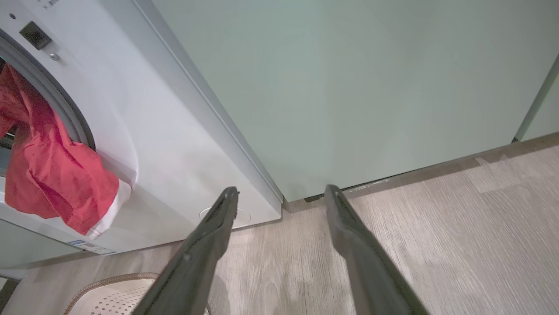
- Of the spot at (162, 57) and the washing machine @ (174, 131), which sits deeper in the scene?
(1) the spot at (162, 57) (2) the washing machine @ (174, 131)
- 2
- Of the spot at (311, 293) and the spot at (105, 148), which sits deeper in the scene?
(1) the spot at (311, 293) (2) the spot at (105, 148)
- 1
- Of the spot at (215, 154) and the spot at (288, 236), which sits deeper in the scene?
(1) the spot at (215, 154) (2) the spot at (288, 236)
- 2
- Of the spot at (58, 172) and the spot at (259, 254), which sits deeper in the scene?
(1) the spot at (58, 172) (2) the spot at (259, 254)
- 2
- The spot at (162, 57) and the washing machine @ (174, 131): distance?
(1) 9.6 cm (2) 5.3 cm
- 1
